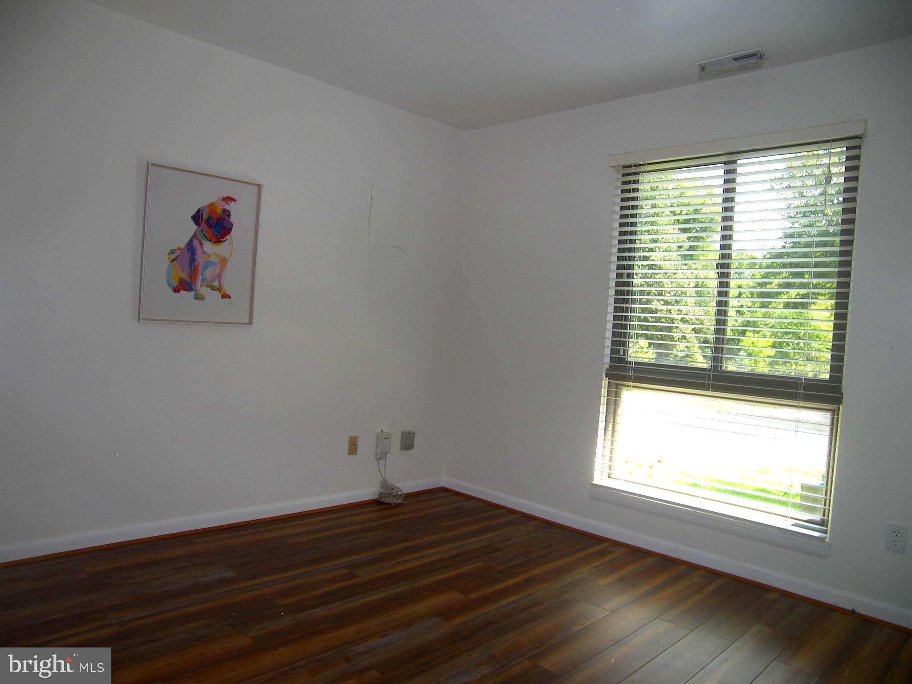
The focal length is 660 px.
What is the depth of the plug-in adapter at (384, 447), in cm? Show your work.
Opposite edges: (383, 430), (381, 459)
True span ≈ 18.0 cm
Span in the image = √((383 − 381)² + (459 − 430)²) = 29 px
Depth = focal length × true span / span in the image = 660 × 18.0 / 29 = 409.7 cm
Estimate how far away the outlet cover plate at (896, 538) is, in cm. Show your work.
Opposite edges: (896, 524), (896, 552)
True span ≈ 11.5 cm
Span in the image = 552 − 524 = 28 px
Depth = focal length × true span / span in the image = 660 × 11.5 / 28 = 271.1 cm
